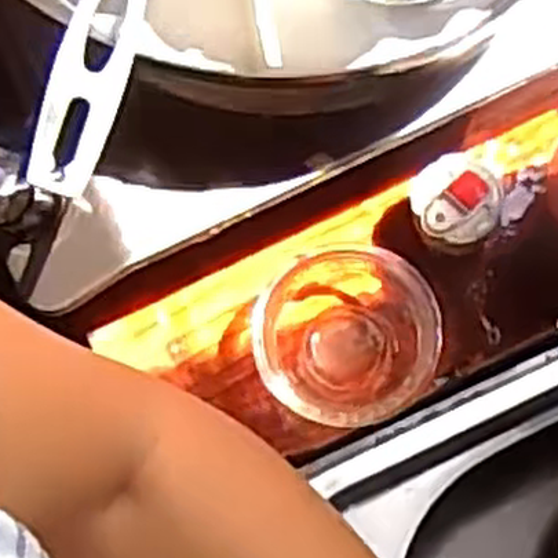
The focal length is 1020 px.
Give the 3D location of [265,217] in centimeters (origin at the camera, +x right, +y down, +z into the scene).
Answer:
(-0.6, -2.9, 49.4)

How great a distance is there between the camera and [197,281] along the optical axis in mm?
555

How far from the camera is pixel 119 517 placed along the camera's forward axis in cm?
34.4

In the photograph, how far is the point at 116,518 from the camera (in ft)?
1.127

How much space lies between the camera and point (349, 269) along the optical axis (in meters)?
0.548

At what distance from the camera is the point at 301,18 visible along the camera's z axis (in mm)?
486

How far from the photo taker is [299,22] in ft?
1.598

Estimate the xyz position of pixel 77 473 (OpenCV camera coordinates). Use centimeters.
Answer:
(-6.2, 6.0, 31.7)

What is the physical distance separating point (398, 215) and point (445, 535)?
9.19 inches

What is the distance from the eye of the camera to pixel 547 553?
67.0cm

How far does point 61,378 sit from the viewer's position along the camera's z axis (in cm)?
31.5

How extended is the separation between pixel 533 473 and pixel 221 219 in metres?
0.325

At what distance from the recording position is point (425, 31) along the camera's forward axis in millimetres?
480

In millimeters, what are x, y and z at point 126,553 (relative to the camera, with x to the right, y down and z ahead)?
(-52, 93, 345)
